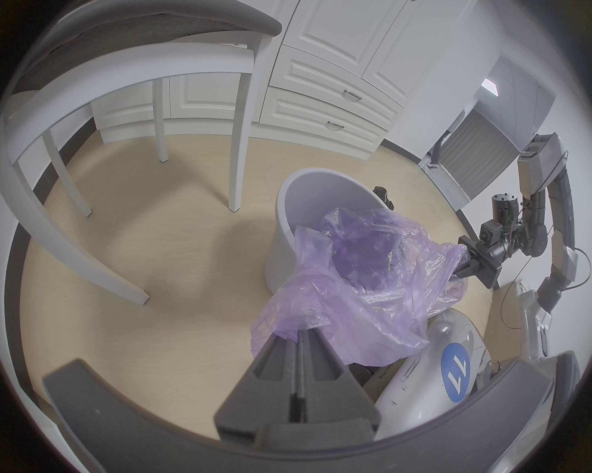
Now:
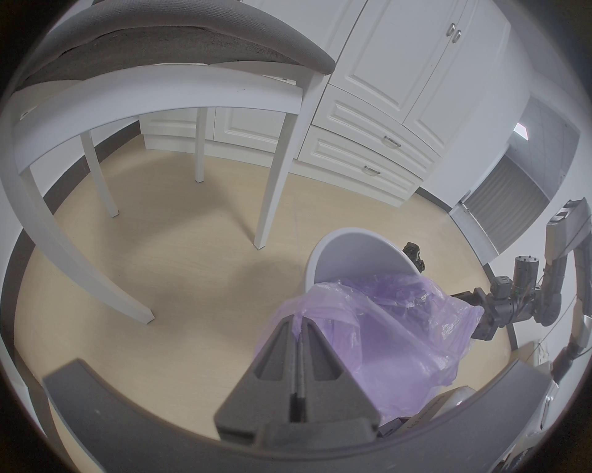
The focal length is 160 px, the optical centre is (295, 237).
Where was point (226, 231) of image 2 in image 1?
[200, 201]
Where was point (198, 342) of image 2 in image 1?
[194, 307]
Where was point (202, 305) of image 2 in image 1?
[191, 273]
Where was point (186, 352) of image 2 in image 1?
[186, 320]
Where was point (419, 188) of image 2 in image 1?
[385, 140]
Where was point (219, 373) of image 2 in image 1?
[221, 332]
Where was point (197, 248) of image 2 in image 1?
[175, 222]
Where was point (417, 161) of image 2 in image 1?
[380, 113]
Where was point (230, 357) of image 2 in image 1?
[227, 314]
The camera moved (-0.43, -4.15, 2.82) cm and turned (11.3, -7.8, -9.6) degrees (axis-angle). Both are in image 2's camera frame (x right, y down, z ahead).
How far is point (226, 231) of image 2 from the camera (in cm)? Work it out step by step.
Match in image 1: (200, 201)
Lens distortion: too large to triangulate
Estimated depth ≈ 44.7 cm
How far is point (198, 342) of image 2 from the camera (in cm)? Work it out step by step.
Match in image 1: (194, 307)
Lens distortion: too large to triangulate
Estimated depth ≈ 25.6 cm
